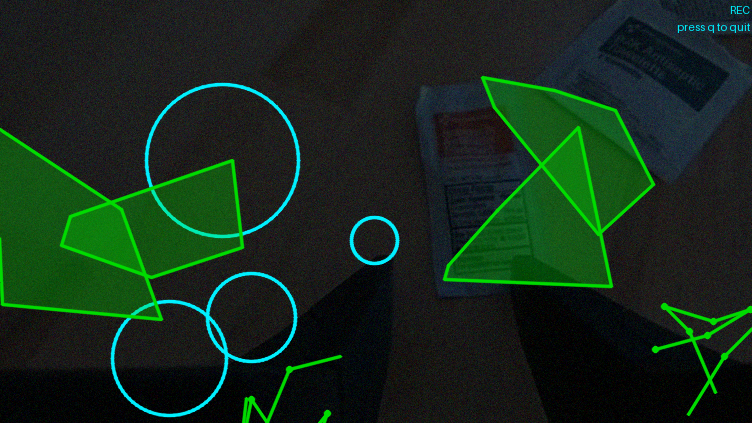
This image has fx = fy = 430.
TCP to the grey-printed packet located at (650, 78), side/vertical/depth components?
right: 6.3 cm / up: 4.3 cm / forward: 4.5 cm

